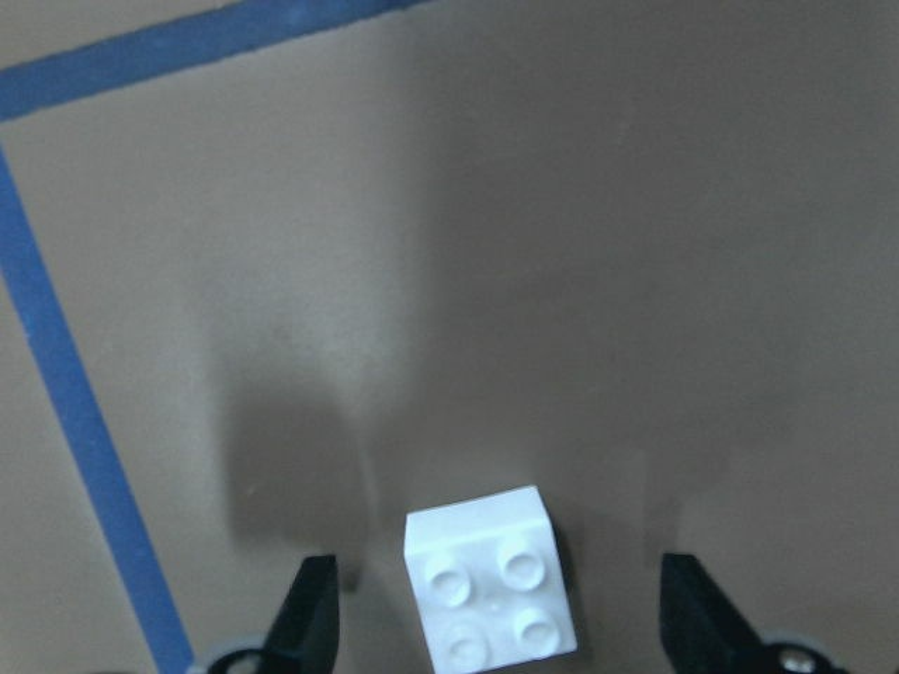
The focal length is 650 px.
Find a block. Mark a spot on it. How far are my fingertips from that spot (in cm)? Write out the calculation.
Where the fingertips would meet: pixel (503, 573), depth ~ 16.0 cm
Block: pixel (482, 555), depth ~ 14.3 cm
Forward = object depth - fingertip depth = 14.3 - 16.0 = -1.7 cm
Right of the fingertips ~ -0.6 cm
Down from the fingertips ~ -1.0 cm
Straight-line distance = sqrt(forward**2 + right**2 + down**2) = sqrt((-1.7)**2 + (-0.6)**2 + (-1.0)**2) = 2.1 cm
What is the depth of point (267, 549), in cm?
16.0
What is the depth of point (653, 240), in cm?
15.0
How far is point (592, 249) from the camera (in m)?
0.150
